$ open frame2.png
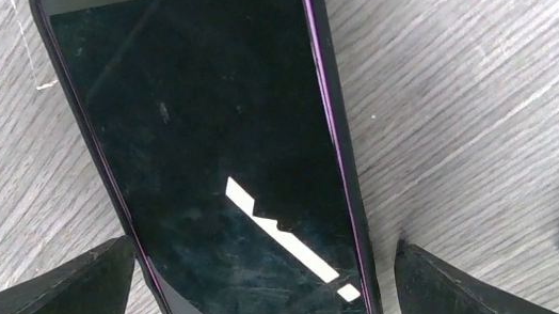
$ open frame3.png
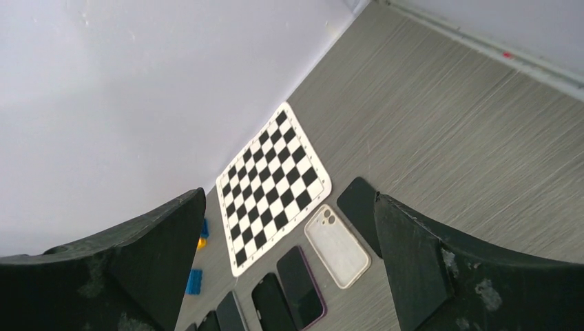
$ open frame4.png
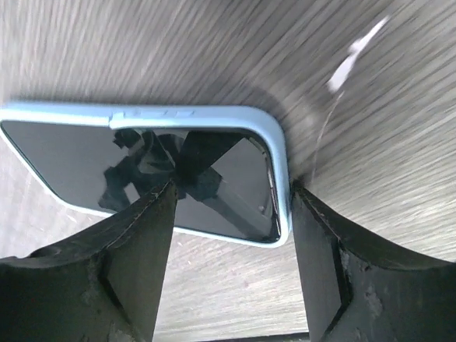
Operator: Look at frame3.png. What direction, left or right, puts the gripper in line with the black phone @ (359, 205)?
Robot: right
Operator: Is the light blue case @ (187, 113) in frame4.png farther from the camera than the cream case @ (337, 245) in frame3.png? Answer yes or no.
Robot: no
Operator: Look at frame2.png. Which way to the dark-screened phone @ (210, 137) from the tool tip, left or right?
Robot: left
